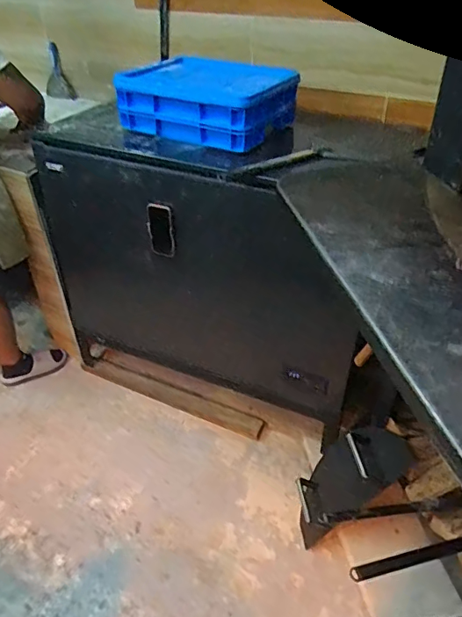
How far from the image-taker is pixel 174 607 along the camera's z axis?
1415 mm

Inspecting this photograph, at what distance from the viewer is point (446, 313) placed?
62.4 cm

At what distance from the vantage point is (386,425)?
4.679 feet

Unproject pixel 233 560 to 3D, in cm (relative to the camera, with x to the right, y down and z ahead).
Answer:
(0.7, 77.9, 150.8)

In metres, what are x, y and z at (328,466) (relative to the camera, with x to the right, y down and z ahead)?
(0.318, 0.516, 1.594)

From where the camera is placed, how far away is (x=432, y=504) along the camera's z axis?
1.240 meters

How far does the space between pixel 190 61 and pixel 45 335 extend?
1265 mm

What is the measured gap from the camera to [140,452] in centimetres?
181.5

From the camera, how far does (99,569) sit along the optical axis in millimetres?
1496

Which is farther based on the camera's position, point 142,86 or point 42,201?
point 42,201

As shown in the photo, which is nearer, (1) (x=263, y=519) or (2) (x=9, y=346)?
(1) (x=263, y=519)

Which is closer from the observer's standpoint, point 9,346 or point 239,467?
point 239,467

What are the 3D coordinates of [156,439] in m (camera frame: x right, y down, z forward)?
(-0.282, 0.499, 1.849)

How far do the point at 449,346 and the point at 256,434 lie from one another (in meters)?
1.355

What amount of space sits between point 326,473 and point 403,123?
1.187 meters

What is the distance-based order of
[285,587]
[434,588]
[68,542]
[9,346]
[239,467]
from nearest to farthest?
[434,588]
[285,587]
[68,542]
[239,467]
[9,346]

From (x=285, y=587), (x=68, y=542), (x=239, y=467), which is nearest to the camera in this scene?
(x=285, y=587)

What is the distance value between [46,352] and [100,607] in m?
1.084

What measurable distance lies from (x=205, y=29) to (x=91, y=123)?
22.28 inches

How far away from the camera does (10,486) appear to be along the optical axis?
171.1 centimetres

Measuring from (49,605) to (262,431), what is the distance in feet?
2.873

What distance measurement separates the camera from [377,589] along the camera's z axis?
1.353m

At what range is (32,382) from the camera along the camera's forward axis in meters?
2.084
